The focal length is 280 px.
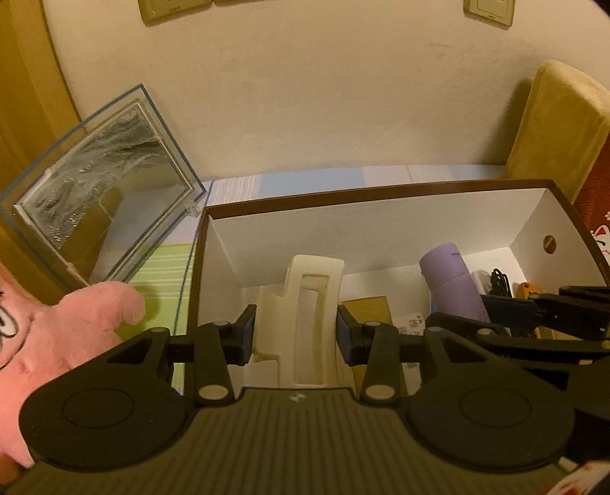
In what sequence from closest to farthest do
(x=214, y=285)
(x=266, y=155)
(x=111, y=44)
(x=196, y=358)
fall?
1. (x=196, y=358)
2. (x=214, y=285)
3. (x=111, y=44)
4. (x=266, y=155)

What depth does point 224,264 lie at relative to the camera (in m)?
0.231

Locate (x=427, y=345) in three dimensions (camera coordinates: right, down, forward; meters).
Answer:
(0.042, 0.033, 0.081)

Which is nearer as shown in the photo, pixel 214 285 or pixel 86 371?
pixel 86 371

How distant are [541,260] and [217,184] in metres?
0.432

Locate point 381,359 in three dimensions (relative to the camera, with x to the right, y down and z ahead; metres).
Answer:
(0.024, 0.034, 0.075)

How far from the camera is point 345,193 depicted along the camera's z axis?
19.9 cm

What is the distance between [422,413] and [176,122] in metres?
0.376

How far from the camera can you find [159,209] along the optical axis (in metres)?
0.315

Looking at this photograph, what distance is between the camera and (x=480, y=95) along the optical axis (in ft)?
0.996

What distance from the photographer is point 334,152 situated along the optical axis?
1.249 ft

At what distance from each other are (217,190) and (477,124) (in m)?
0.403

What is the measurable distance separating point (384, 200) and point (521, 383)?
0.170 meters

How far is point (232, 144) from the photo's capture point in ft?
1.167

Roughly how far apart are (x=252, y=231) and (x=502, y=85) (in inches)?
15.97

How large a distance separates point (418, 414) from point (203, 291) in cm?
14.8

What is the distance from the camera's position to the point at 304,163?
390mm

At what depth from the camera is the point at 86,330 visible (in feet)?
0.517

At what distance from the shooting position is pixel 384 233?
0.237m

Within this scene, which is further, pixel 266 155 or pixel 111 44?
pixel 266 155

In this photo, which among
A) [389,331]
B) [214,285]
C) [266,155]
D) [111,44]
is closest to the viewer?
[389,331]

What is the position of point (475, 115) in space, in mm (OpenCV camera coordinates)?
(266, -189, 330)

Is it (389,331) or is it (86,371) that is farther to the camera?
(389,331)
